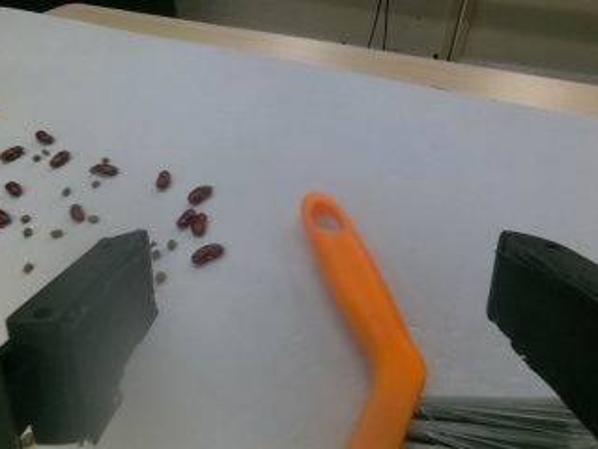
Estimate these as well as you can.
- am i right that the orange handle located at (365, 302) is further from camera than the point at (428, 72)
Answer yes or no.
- No.
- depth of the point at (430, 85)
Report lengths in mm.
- 378 millimeters.
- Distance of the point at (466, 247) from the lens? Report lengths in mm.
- 213 millimeters.
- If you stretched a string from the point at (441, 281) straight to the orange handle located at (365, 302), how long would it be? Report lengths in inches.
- 1.9 inches.
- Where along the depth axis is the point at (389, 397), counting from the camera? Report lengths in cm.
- 14.4 centimeters.
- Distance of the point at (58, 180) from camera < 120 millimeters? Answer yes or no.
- No.
